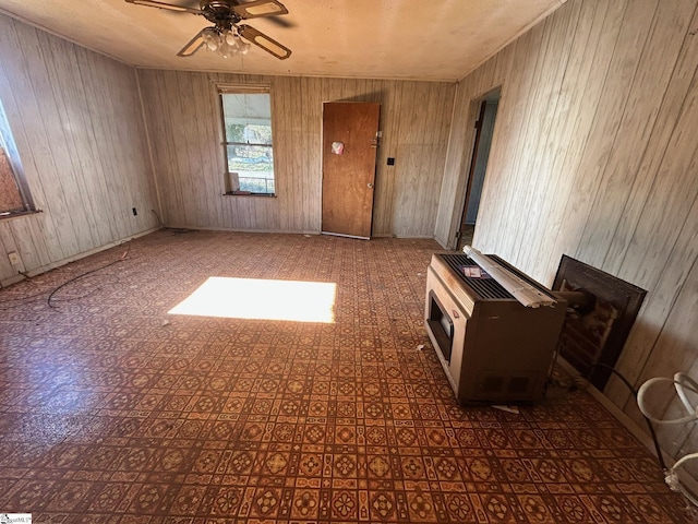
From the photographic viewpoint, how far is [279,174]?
4.74m

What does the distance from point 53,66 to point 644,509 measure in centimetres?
563

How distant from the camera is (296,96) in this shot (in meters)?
4.38

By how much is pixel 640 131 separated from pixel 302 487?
7.71ft

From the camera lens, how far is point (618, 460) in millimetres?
1316

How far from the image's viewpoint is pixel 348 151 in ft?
14.6

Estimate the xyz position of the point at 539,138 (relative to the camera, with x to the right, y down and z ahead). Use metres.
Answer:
(1.55, -1.01, 2.31)

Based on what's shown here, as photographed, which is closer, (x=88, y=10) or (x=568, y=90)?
(x=568, y=90)

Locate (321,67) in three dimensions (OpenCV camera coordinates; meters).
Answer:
(-0.38, -2.67, 3.90)

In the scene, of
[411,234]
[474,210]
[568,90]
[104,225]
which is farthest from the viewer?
[474,210]

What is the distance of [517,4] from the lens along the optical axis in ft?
7.05

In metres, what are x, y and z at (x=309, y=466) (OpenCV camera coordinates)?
(-0.17, 0.90, 1.25)

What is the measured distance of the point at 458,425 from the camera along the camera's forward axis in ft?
4.82

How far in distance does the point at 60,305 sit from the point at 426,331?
10.2ft

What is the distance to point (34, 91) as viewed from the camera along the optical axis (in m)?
2.87

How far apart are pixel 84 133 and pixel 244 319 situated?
3.28m

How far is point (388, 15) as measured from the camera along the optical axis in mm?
2391

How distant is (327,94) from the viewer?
4.37 m

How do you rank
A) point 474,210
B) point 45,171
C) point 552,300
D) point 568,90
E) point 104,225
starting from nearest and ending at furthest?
1. point 552,300
2. point 568,90
3. point 45,171
4. point 104,225
5. point 474,210

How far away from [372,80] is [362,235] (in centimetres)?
234

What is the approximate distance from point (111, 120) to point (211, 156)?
126 centimetres

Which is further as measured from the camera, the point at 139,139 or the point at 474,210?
the point at 474,210

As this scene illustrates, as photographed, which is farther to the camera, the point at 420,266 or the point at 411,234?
the point at 411,234
